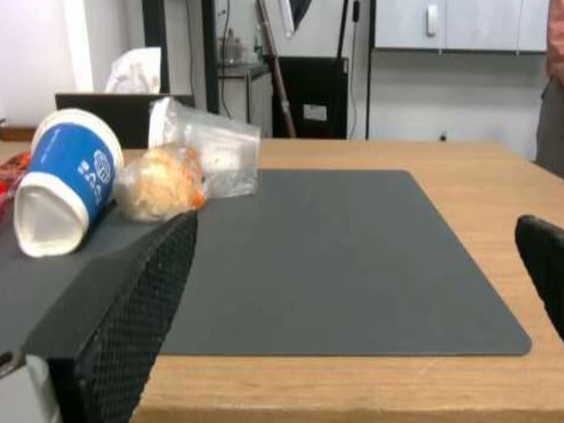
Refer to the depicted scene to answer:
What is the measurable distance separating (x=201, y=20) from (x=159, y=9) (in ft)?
1.575

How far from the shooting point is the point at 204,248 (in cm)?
37.4

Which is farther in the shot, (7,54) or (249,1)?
(249,1)

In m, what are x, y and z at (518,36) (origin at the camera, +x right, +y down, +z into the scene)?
(1.502, -0.834, 2.298)

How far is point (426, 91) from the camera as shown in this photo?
2777mm

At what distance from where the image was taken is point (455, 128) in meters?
2.823

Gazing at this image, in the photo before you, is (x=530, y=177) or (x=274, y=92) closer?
(x=530, y=177)

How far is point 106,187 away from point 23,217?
7.9 centimetres

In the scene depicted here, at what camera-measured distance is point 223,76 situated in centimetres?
180.5

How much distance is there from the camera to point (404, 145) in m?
0.770

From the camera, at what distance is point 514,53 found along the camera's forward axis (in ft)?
7.667

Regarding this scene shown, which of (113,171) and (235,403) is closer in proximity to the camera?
(235,403)

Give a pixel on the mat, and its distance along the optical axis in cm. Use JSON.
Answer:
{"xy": [337, 262], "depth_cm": 34.0}

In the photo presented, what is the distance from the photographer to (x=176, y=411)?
0.696ft

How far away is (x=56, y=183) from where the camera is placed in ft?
1.182

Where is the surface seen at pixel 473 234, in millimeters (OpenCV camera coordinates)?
(196, 18, 378)

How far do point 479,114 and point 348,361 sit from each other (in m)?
2.995

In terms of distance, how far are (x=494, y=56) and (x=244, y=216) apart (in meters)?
2.874
